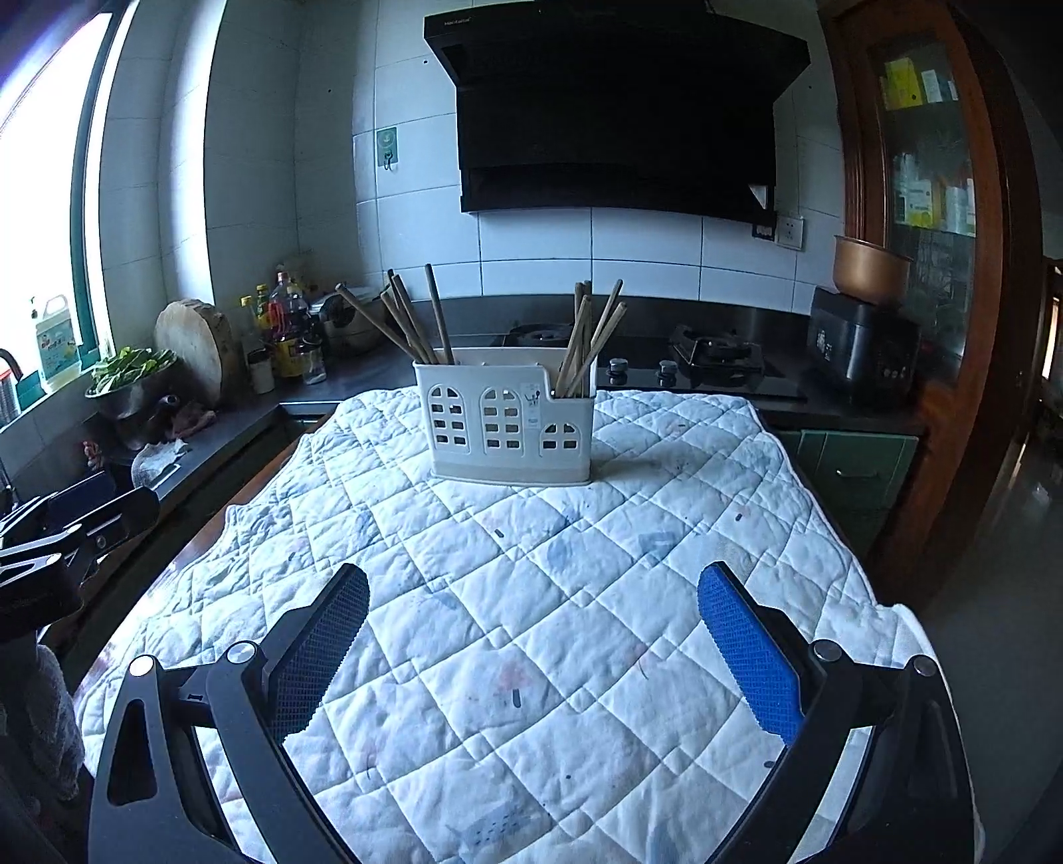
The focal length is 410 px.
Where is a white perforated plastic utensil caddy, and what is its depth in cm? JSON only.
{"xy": [496, 424], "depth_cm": 43.8}
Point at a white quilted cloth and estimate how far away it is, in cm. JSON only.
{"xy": [533, 694], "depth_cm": 24.6}
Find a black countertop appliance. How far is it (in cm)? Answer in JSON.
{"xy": [865, 346], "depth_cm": 66.6}
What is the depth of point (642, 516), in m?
0.413
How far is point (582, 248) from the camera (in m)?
1.079
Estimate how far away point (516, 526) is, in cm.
40.6
